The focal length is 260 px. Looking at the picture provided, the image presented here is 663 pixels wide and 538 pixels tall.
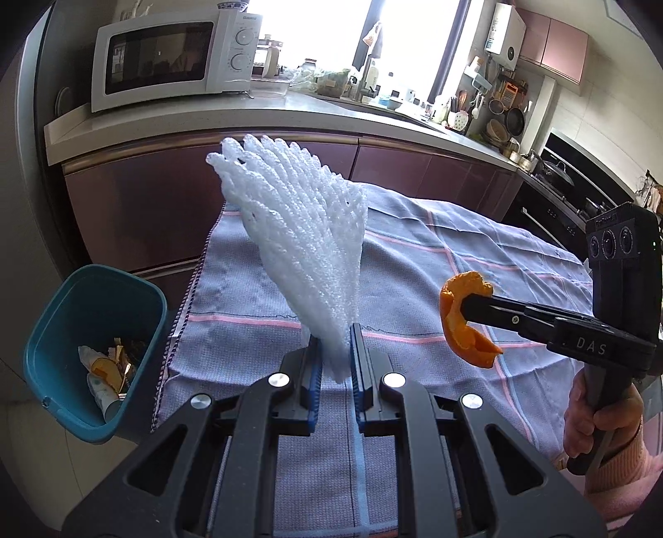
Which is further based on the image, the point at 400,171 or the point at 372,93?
the point at 372,93

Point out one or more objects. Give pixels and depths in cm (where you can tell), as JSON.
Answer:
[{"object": "peel", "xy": [453, 331], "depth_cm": 14.4}, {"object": "white foam fruit net", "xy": [298, 240]}, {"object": "teal trash bin", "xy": [54, 339]}, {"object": "dark-fronted counter", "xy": [145, 207], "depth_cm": 41.9}, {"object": "white microwave", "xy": [170, 58]}, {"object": "checked lilac cloth", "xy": [435, 282], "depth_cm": 27.8}]

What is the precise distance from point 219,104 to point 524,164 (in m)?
2.027

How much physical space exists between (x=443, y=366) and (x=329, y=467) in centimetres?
12.7

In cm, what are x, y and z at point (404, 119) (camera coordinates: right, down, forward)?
(36.8, -77.1, 113.8)

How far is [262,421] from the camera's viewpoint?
0.060m

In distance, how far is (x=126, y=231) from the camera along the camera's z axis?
42.1cm

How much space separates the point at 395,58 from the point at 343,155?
3.629ft

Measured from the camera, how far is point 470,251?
354 millimetres

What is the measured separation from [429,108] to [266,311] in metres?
1.793

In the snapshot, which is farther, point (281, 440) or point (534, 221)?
point (534, 221)

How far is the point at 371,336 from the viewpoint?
0.200 metres

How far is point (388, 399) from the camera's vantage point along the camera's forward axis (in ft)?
0.242

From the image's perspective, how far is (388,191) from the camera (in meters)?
0.398

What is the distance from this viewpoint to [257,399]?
69 mm

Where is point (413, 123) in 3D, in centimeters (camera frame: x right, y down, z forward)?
(41.0, -74.4, 112.0)

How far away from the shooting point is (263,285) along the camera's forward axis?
0.707 feet

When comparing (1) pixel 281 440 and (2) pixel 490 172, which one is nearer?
(1) pixel 281 440
